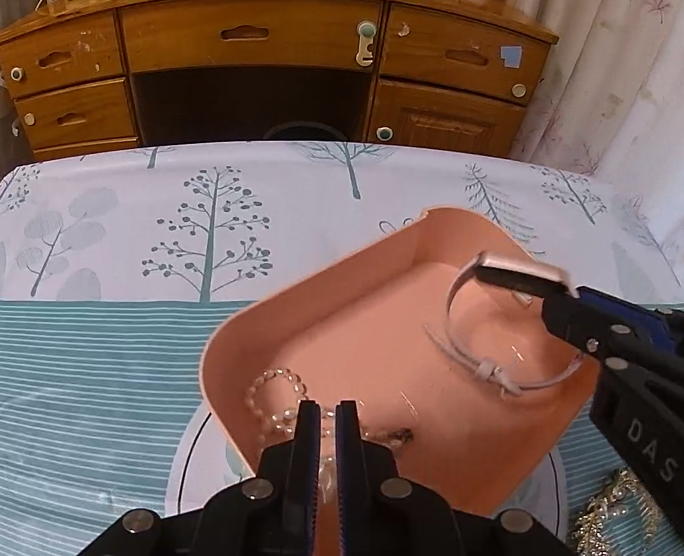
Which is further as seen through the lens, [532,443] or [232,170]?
[232,170]

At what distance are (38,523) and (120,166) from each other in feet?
0.895

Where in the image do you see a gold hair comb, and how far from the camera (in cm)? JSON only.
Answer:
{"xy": [613, 516], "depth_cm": 15.2}

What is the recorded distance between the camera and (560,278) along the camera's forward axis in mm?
148

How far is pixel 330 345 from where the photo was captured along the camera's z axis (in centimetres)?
20.5

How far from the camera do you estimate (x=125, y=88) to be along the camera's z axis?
0.648m

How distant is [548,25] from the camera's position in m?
0.619

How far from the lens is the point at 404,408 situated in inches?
7.36

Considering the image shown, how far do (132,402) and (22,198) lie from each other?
236mm

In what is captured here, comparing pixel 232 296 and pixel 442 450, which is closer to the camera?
pixel 442 450

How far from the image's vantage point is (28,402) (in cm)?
15.9

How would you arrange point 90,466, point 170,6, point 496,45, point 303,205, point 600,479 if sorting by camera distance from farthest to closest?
point 496,45
point 170,6
point 303,205
point 600,479
point 90,466

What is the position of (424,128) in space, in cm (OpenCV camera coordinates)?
(17.5, -31.8, 77.3)

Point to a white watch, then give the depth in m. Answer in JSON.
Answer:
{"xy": [499, 338], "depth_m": 0.217}

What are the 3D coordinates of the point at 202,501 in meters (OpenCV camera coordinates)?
(-0.063, 0.101, 0.148)

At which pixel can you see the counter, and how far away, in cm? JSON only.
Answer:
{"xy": [87, 262], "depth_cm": 22.1}

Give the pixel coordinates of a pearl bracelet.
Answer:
(277,395)

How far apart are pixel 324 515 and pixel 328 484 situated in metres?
0.015

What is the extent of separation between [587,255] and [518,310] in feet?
0.403

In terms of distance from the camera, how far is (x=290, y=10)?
1.860ft

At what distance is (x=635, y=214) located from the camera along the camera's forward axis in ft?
1.105
